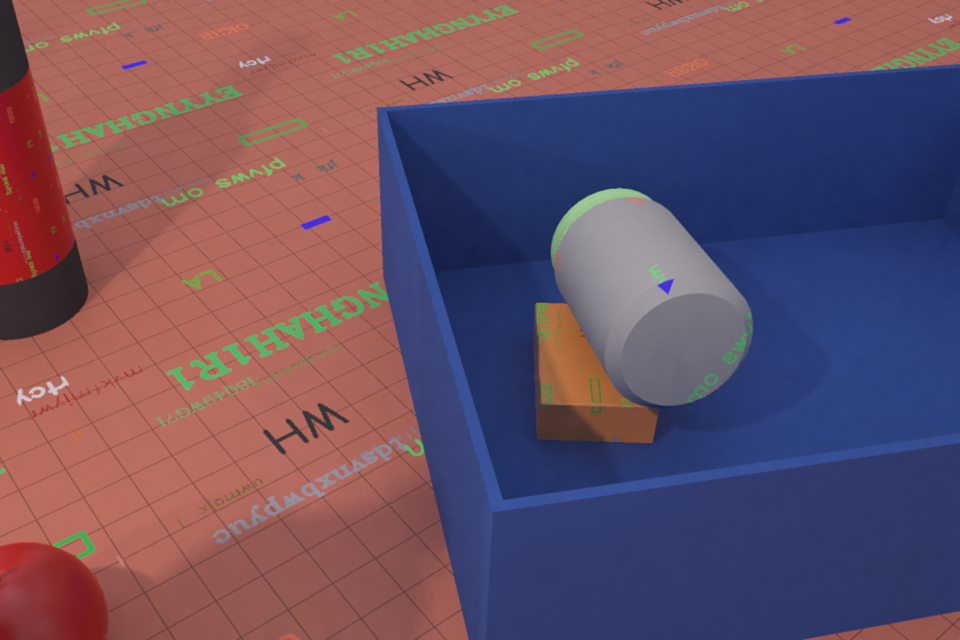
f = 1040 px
**Question:** Depth to the box at pixel (579, 387), please. Use inches.
**Answer:** 21.5 inches

**Question:** Give an estimate of the distance between the box at pixel (579, 387) and the jar at pixel (649, 300). Use inches.
**Answer:** 3.4 inches

**Question:** Which one's further back, the jar at pixel (649, 300) or the spot at (866, 59)?
**Answer:** the spot at (866, 59)

**Question:** how much farther is the spot at (664, 11) compared to the spot at (208, 541)
Use inches.
**Answer:** 19.9 inches

**Question:** If you stretched a string from the spot at (664, 11) straight to the spot at (450, 189), how long would it be (inches)?
**Answer:** 18.8 inches

**Question:** Please tell me the depth of the spot at (450, 189) as seen from the camera. Use inches.
**Answer:** 24.7 inches

